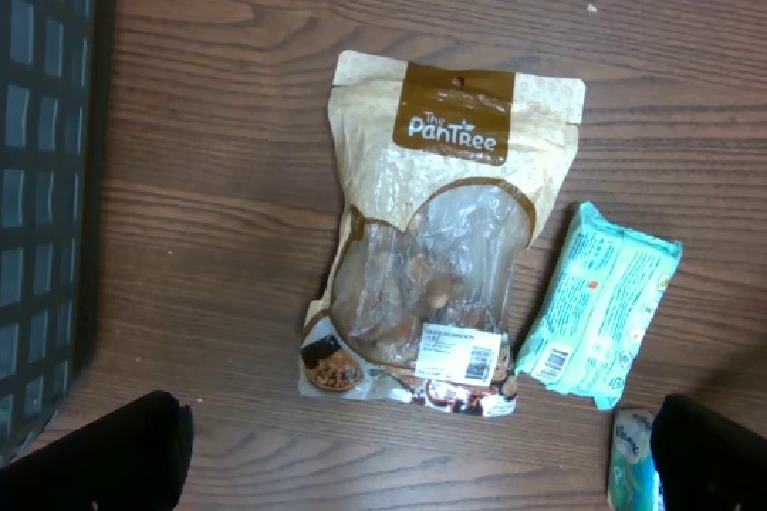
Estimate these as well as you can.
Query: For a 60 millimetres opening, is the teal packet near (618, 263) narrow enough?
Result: no
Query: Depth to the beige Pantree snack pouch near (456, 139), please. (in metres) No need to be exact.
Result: around 0.28 metres
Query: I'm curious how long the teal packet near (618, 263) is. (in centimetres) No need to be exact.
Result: around 12 centimetres
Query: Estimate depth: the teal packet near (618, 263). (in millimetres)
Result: around 292 millimetres
